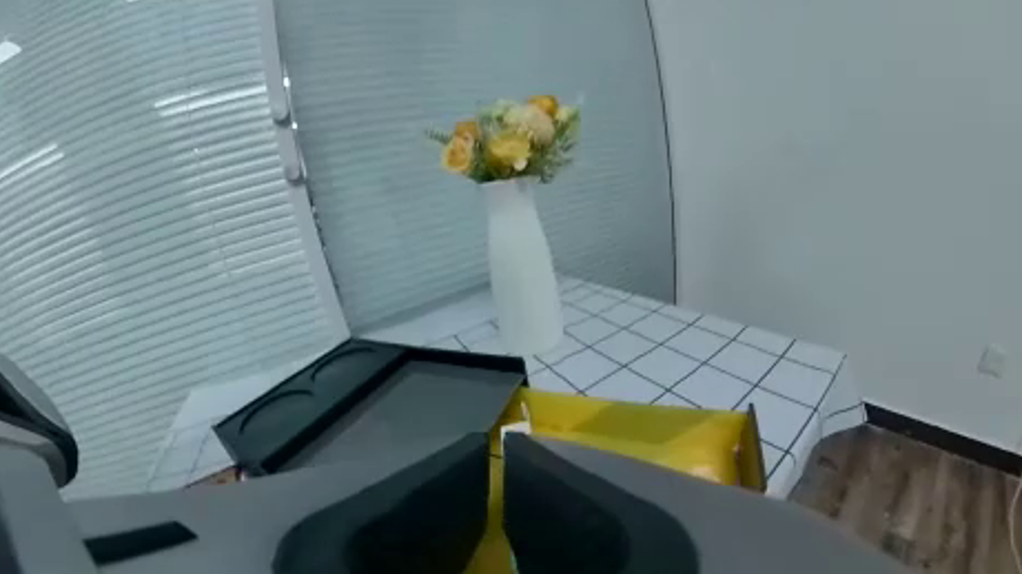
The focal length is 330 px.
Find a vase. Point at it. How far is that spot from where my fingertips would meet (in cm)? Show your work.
Where the fingertips would meet: at (473, 426), depth: about 10.7 cm
Vase: at (519, 255), depth: about 42.8 cm
Ahead = object depth - fingertip depth = 42.8 - 10.7 = 32.1 cm
Right of the fingertips: about 4.0 cm
Down from the fingertips: about -7.0 cm
Distance = sqrt(ahead^2 + right^2 + down^2) = sqrt(32.1^2 + 4.0^2 + (-7.0)^2) = 33.1 cm
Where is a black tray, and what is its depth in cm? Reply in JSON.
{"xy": [278, 424], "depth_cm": 26.5}
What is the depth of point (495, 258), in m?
0.448
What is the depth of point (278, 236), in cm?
56.0
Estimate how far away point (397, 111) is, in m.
0.625
